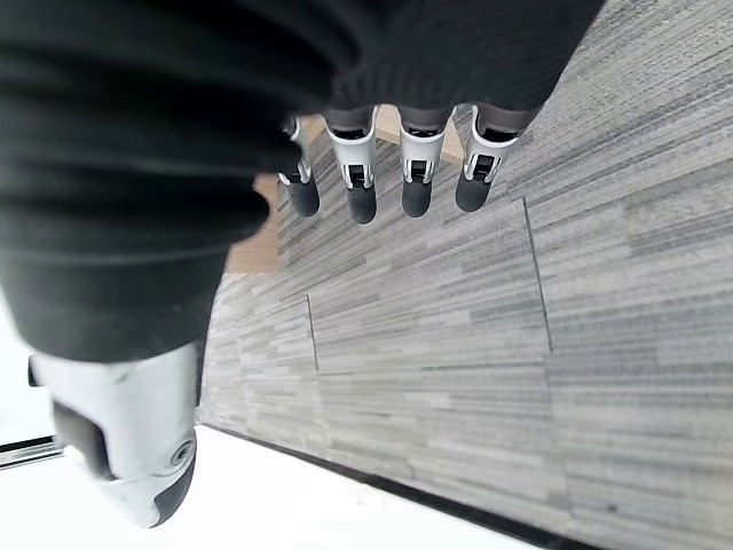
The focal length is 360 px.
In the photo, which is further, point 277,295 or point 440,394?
point 277,295

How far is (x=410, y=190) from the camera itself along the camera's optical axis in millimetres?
193

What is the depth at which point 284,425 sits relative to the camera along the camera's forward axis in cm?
163.2

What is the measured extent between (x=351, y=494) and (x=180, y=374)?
1.142 m

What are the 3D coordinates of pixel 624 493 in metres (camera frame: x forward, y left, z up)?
(0.588, -0.453, -0.328)

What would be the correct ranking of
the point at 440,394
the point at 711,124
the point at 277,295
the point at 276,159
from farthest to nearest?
the point at 277,295
the point at 440,394
the point at 711,124
the point at 276,159

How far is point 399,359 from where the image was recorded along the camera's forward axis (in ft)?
3.275

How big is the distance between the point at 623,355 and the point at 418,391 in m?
0.474

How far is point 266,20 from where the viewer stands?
0.162 ft

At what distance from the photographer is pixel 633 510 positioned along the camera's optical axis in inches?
22.79

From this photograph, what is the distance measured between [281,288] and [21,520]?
121.4 cm

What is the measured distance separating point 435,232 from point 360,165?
2.535ft

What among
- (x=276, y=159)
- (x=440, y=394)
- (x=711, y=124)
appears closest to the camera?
(x=276, y=159)

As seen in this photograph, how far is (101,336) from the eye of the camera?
0.056 metres

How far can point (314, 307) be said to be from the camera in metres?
1.366

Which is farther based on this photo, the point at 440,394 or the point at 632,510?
the point at 440,394

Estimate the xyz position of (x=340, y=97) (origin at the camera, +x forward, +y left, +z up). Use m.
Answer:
(0.075, 0.001, 0.040)

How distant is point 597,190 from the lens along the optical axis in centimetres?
59.2

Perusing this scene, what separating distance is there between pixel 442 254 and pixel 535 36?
819 mm

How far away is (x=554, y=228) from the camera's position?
651mm

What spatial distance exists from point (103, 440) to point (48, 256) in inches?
1.27

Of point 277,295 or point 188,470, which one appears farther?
point 277,295

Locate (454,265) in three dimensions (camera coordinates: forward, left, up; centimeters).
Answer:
(83.6, -24.6, 6.3)
